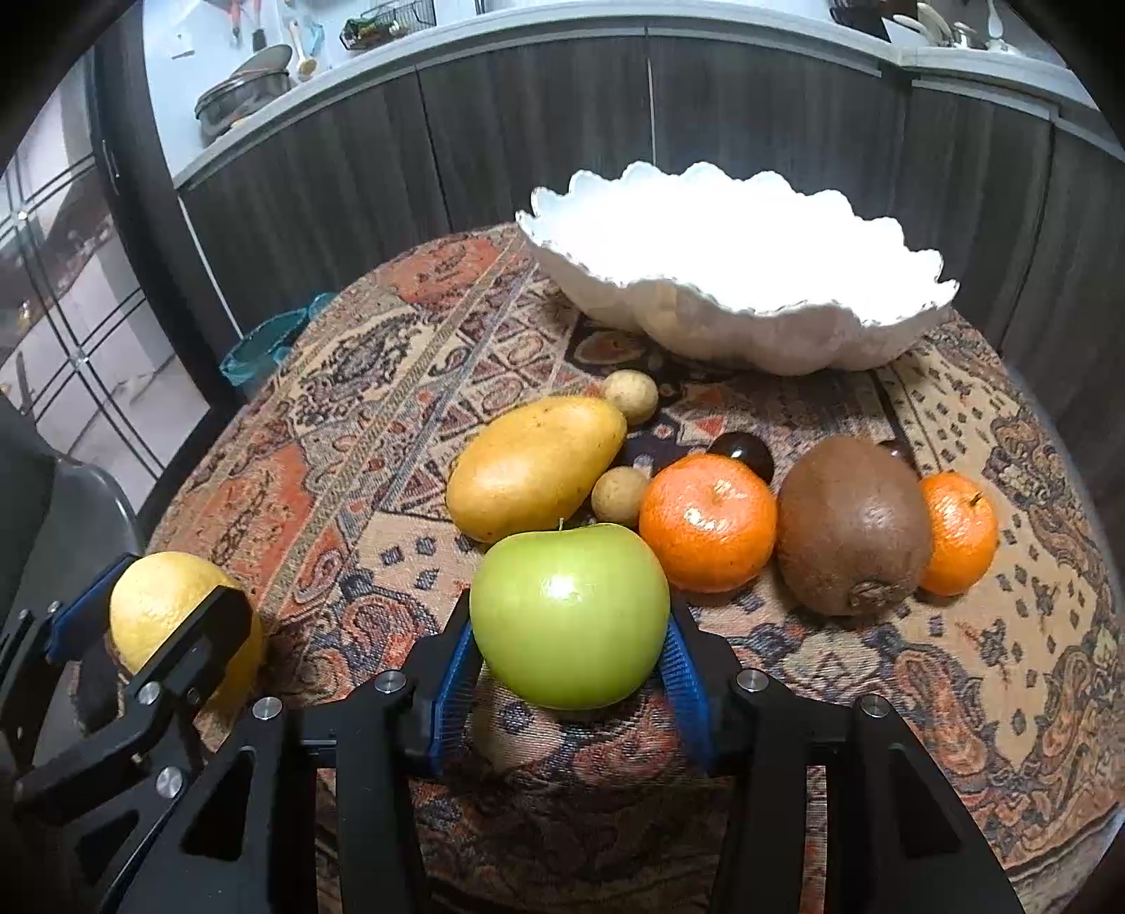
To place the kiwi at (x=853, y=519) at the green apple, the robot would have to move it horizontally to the left in the image.
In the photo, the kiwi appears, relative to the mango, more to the right.
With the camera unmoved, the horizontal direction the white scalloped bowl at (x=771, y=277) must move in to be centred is left.
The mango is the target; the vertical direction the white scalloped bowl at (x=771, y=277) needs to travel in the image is down.
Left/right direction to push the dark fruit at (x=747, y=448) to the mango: left.
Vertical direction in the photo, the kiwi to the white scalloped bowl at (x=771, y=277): up.
